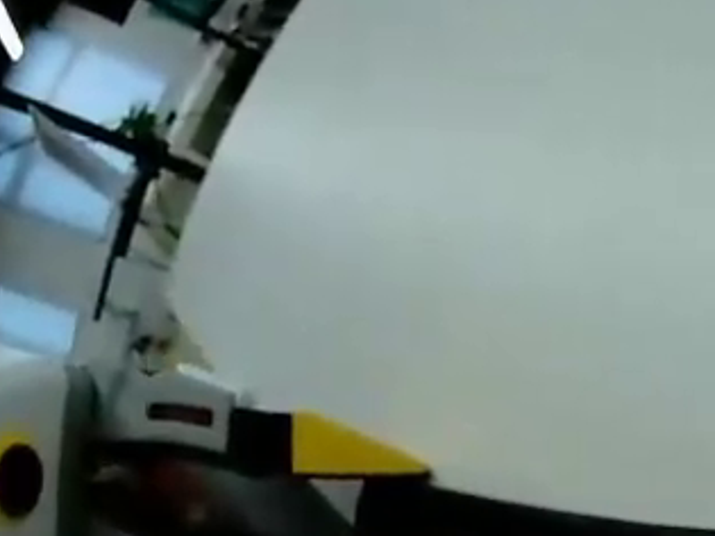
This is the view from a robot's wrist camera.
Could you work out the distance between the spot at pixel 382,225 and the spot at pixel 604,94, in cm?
13.0 centimeters.
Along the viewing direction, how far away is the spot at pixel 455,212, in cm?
20.6 centimeters.
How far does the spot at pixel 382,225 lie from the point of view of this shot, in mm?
252 millimeters.
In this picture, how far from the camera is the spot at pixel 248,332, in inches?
14.3 inches.
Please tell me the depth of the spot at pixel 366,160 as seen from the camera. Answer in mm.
297 millimeters.
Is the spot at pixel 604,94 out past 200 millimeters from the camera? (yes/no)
No.
